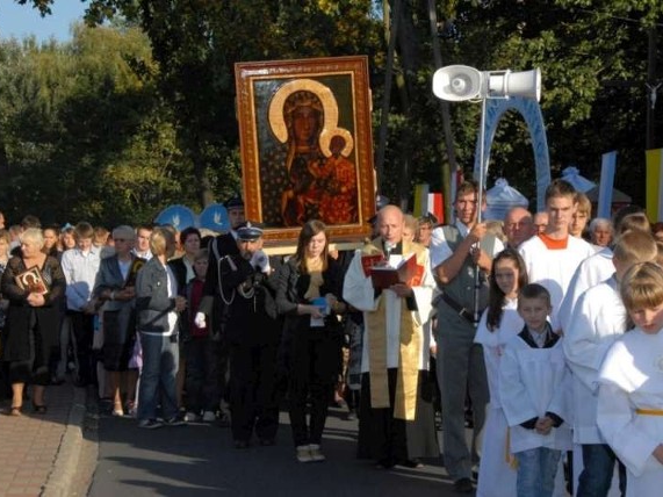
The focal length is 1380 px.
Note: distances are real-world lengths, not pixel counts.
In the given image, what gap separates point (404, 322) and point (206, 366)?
11.7 ft

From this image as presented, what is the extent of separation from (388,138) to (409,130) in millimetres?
2123

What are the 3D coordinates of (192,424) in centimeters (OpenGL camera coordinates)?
(-132, -167, -1309)

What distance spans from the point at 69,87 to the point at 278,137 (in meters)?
36.6

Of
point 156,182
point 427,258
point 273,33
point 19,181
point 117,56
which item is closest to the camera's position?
point 427,258

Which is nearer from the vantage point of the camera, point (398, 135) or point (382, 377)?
point (382, 377)

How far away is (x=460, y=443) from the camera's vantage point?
9418 mm

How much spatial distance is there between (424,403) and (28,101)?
125ft

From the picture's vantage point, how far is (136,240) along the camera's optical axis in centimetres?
1432

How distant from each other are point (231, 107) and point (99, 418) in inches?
839

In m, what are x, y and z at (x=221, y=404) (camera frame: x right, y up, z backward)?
(-1.06, -1.51, -13.31)

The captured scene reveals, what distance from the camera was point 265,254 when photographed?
11.4 meters

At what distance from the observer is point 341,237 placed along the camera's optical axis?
14125 mm

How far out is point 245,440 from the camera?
11.4 meters

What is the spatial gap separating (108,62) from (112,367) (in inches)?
1634

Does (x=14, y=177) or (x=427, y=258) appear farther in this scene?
(x=14, y=177)

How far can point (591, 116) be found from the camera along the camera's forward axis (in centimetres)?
3260

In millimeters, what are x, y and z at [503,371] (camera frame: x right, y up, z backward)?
(952, -678, -7632)

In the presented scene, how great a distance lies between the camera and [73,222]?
38.2 m

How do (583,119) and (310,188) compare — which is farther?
(583,119)

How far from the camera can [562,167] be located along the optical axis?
108ft

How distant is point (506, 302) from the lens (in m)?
8.42

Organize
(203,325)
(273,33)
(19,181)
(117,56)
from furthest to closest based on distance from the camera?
1. (117,56)
2. (19,181)
3. (273,33)
4. (203,325)
